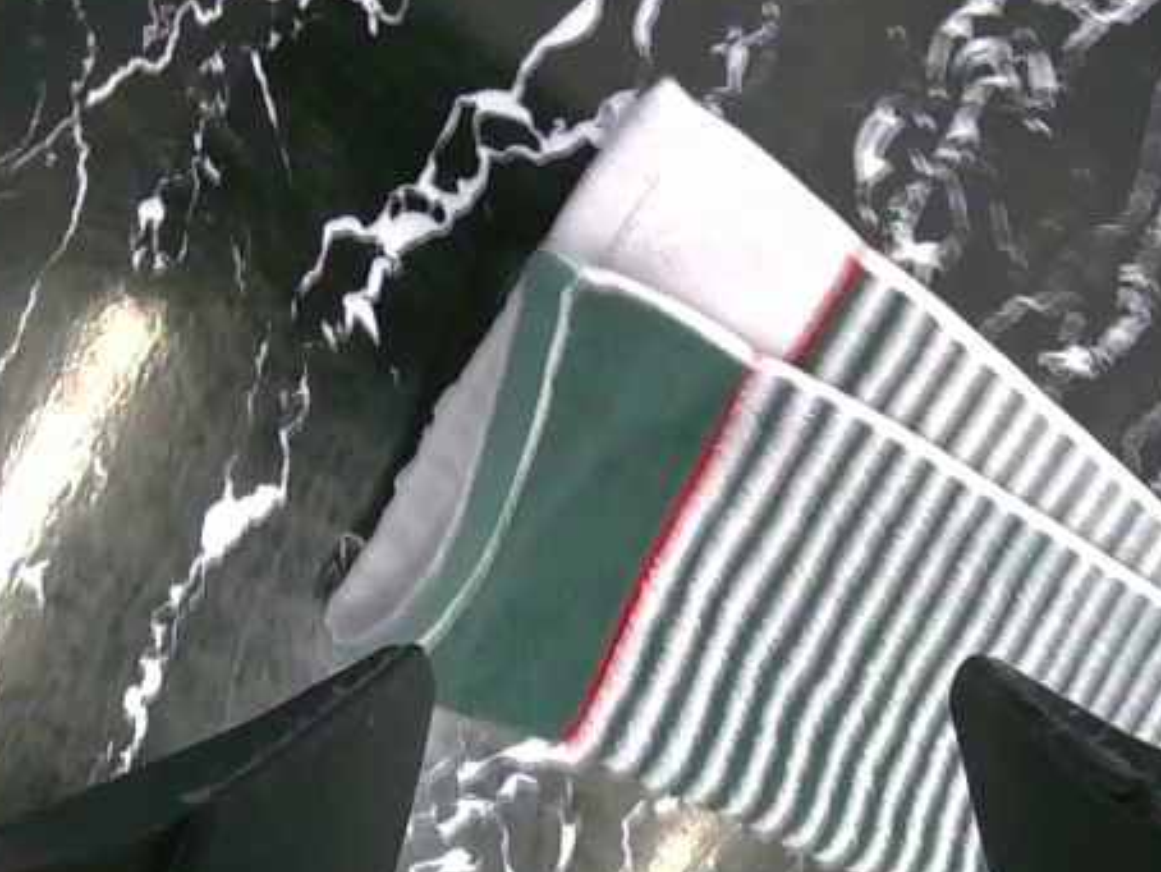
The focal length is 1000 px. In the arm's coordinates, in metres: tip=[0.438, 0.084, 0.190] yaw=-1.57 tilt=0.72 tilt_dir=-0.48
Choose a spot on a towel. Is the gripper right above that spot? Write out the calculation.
Towel: at (727, 461)
Where the gripper would land: (488, 485)
Gap right in the image: about 0.080 m
Gap up in the image: about 0.002 m
Image right, in the arm's axes = (cos(yaw), sin(yaw)) = (cos(-1.57), sin(-1.57)) = (0.001, -1.000)
Image up, in the arm's axes = (-sin(yaw), cos(yaw)) = (1.000, 0.001)
Move = gap right * image right + gap up * image up = 0.080 * (0.001, -1.000) + 0.002 * (1.000, 0.001) = (0.002, -0.080) m
Target = tip + move = (0.438, 0.084) + (0.002, -0.080) = (0.440, 0.004) m
Length of the move = sqrt(0.002^2 + (-0.080)^2) = 0.080 m
Lined up (within 0.02 m)? 0.080 >= 0.02, so no
